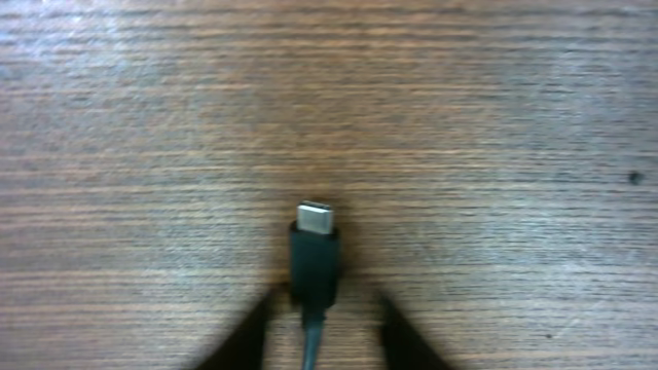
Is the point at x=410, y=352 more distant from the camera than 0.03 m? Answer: Yes
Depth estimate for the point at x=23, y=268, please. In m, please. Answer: 0.091 m
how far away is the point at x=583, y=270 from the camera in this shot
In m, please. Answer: 0.090 m
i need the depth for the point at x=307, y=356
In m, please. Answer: 0.102 m
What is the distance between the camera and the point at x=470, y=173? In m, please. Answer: 0.078 m
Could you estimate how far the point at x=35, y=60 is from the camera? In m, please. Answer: 0.068 m
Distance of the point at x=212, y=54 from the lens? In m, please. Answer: 0.068 m
